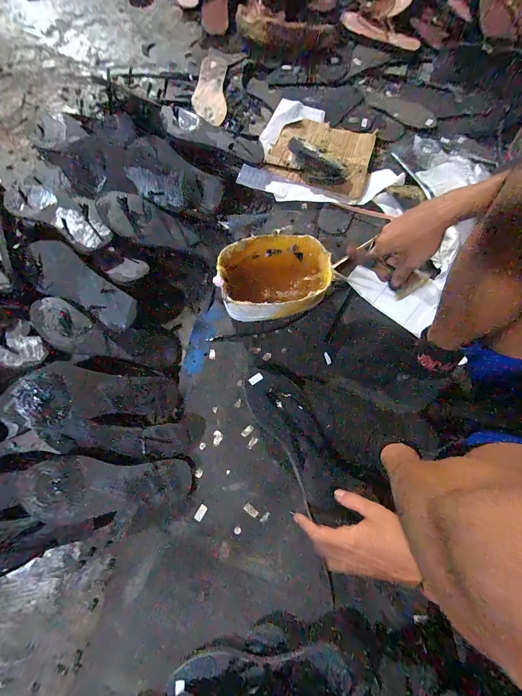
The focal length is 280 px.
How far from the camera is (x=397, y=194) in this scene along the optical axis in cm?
60.6

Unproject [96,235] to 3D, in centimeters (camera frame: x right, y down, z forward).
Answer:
(-28.3, -19.3, 48.6)

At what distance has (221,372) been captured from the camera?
534 millimetres

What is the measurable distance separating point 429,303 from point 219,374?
44.4 cm

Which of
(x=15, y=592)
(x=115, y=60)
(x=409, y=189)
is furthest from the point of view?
(x=115, y=60)

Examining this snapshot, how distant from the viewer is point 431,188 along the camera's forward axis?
24.51 inches

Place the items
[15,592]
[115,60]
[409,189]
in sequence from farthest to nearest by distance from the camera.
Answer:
[115,60]
[409,189]
[15,592]

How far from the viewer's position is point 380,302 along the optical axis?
0.569 m

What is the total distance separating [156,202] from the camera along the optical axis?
53.7cm

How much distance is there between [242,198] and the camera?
2.019 feet

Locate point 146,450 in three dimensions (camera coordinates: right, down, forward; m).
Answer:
(-0.194, 0.174, 0.478)

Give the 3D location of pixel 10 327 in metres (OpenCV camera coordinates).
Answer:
(-0.423, -0.034, 0.476)

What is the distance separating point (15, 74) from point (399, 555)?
130.3 centimetres

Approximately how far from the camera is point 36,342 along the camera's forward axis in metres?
0.472

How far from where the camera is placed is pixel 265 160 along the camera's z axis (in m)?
0.636

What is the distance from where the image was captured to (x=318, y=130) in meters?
0.672

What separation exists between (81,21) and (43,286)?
80.9 centimetres

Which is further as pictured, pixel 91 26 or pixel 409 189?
pixel 91 26

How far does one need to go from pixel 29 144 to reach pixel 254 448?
0.836m

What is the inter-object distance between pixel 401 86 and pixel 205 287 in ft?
2.595

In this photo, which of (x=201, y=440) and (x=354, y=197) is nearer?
(x=201, y=440)

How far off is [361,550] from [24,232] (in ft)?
2.323

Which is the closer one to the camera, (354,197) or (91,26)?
(354,197)
